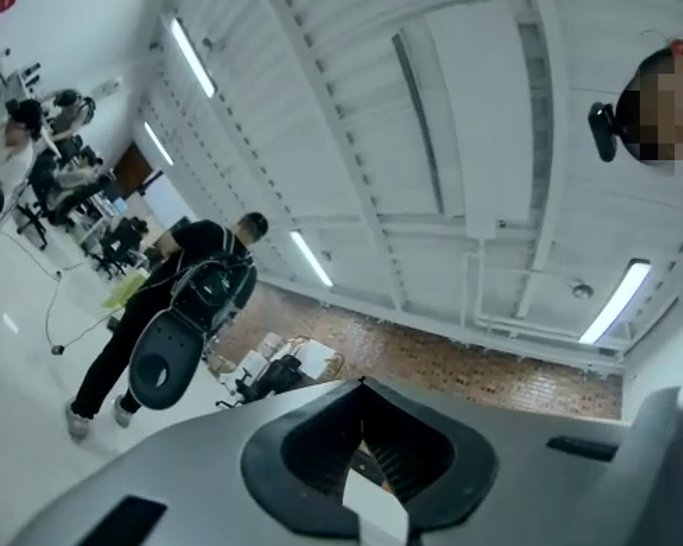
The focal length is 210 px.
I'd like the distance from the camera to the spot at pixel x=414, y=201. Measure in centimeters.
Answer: About 206.0 cm.
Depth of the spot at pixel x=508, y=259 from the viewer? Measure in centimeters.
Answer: Somewhere near 184.4 cm.
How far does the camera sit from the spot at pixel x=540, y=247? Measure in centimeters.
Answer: Roughly 136.3 cm from the viewpoint.
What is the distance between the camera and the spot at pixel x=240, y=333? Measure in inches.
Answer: That's 183.9 in.
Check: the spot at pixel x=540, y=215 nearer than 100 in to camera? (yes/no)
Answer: yes
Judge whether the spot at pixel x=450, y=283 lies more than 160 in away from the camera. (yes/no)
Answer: no
